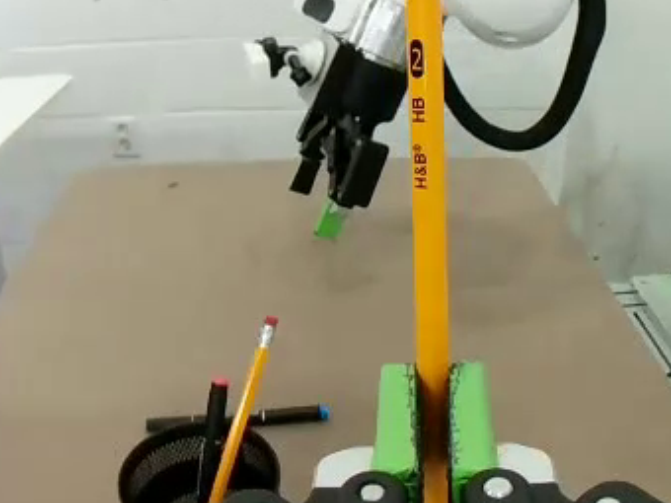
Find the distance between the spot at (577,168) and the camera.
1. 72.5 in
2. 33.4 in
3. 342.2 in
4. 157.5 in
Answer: 1.
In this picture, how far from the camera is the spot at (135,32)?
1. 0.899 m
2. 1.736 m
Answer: 2.
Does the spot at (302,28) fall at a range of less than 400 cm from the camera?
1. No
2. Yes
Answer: 2.
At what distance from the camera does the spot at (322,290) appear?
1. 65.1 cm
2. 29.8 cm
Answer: 1.
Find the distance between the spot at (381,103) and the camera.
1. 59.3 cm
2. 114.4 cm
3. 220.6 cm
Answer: 1.
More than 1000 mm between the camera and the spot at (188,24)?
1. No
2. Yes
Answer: 2.
